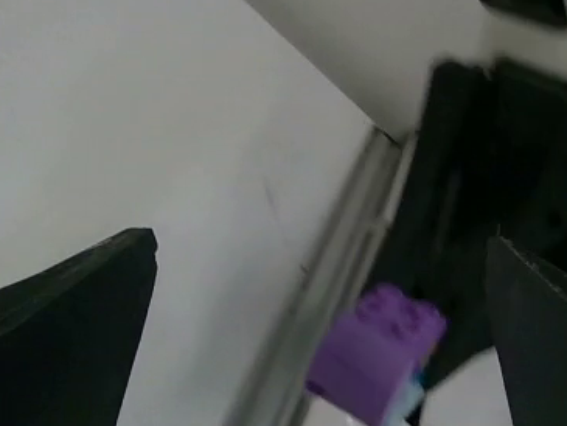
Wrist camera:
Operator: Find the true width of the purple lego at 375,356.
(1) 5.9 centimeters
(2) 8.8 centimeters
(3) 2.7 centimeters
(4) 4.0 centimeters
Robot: 4
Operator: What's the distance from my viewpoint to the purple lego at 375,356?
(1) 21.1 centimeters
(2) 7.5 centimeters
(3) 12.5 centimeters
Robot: 1
